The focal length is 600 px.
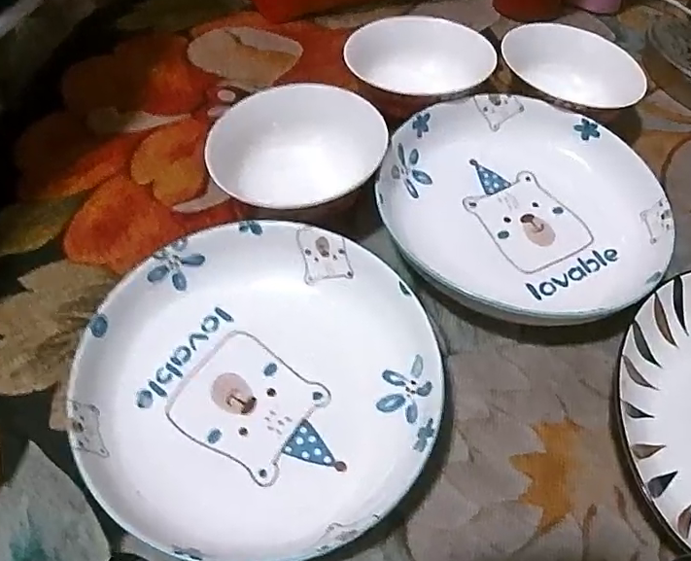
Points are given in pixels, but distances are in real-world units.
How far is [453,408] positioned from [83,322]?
226 millimetres

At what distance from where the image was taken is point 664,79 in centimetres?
47.1

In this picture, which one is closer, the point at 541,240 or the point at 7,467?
the point at 7,467

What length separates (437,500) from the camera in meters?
0.28

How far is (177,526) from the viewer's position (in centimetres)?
25.6

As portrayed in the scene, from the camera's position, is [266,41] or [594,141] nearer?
[594,141]

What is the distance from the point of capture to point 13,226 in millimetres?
394

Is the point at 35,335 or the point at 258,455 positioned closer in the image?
the point at 258,455

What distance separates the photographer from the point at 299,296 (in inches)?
13.22

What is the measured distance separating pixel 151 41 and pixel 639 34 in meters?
0.48

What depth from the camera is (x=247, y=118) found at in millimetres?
380

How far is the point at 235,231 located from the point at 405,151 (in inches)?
4.87

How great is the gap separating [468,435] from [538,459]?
39 mm

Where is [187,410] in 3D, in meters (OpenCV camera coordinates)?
(-0.083, 0.065, 0.299)

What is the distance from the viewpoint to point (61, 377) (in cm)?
32.2

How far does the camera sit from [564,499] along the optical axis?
273 mm

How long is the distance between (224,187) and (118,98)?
0.21m

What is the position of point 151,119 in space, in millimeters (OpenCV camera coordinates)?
(-156, -133, 453)

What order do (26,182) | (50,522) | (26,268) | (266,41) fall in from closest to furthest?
(50,522), (26,268), (26,182), (266,41)

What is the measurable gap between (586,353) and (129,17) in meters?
0.54

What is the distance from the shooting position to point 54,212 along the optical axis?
399 millimetres

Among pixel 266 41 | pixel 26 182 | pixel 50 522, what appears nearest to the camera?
pixel 50 522

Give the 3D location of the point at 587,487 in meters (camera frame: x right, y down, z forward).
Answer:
(0.124, 0.104, 0.276)
